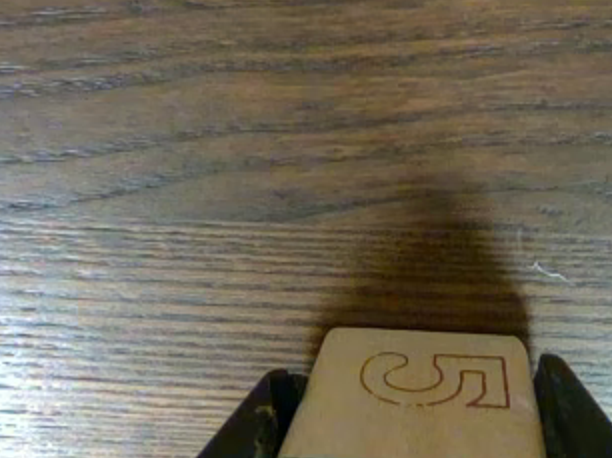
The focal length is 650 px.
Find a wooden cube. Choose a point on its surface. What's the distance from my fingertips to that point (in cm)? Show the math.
Where the fingertips would meet: pixel (391, 405), depth ≈ 9.5 cm
Wooden cube: pixel (413, 447), depth ≈ 7.3 cm
Forward = object depth − fingertip depth = 7.3 − 9.5 = -2.2 cm
Right of the fingertips ≈ 0.3 cm
Down from the fingertips ≈ -0.3 cm
Straight-line distance = √(forward² + right² + down²) = √((-2.2)² + 0.3² + (-0.3)²) = 2.2 cm
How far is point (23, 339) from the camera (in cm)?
10.4
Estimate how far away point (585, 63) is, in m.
0.093
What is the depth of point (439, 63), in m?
0.093
